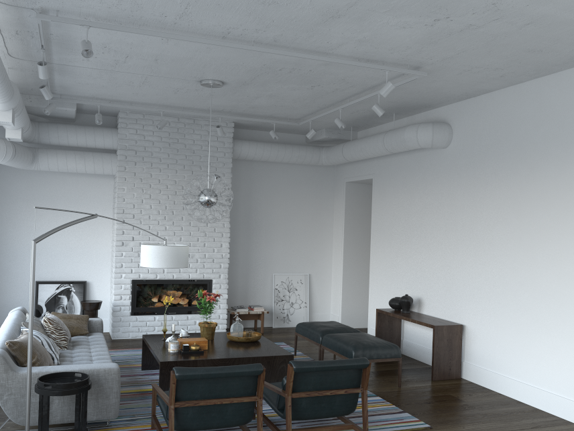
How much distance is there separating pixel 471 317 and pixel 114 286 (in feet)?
15.9

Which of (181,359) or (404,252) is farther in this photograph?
(404,252)

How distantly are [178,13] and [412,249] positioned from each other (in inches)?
183

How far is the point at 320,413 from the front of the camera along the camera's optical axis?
4471 mm

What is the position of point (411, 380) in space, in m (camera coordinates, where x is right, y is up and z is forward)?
(1.39, -1.84, 6.56)

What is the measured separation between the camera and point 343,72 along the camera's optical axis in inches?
233

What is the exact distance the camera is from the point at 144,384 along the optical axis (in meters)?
6.10

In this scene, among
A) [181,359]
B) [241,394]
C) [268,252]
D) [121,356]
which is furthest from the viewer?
[268,252]

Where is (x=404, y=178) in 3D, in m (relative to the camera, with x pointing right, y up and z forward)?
(1.61, 0.51, 8.15)

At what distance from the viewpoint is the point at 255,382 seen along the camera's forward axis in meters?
4.25

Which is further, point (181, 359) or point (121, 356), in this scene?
point (121, 356)

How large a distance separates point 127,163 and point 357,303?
14.3 feet

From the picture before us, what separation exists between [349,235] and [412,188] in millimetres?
2187

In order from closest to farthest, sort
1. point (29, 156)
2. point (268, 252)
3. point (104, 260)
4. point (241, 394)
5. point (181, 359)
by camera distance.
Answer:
point (241, 394) < point (181, 359) < point (29, 156) < point (104, 260) < point (268, 252)

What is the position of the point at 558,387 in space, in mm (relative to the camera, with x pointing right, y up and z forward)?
(2519, -1591, 5427)

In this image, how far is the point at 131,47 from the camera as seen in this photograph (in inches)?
212

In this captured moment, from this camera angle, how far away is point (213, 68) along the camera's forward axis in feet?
19.7

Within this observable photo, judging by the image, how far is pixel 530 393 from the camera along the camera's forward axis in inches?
226

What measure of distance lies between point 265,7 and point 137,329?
5.64m

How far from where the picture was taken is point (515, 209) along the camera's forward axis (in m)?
6.07

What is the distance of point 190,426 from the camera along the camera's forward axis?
13.6 ft

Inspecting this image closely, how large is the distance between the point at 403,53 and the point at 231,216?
501cm

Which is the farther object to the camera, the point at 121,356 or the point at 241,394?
the point at 121,356
